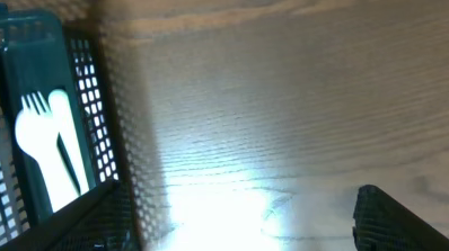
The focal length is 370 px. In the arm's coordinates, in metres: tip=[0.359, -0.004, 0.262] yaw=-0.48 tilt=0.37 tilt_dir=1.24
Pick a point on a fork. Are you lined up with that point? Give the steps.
Fork: at (35, 125)
Going straight down, the gripper lands at: (255, 94)
Error right in the picture ≈ -0.224 m
Error up in the picture ≈ -0.035 m
Picture right, in the arm's axes = (cos(yaw), sin(yaw)) = (cos(-0.48), sin(-0.48)) = (0.887, -0.462)
Picture up, in the arm's axes = (-sin(yaw), cos(yaw)) = (0.462, 0.887)
Move = error right × picture right + error up × picture up = -0.224 × (0.887, -0.462) + (-0.035) × (0.462, 0.887) = (-0.215, 0.072) m
New position = tip + move = (0.359, -0.004) + (-0.215, 0.072) = (0.144, 0.068) m
Distance to move = √((-0.215)² + 0.072²) = 0.227 m
Lined up (within 0.02 m)? 0.227 ≥ 0.02, so no
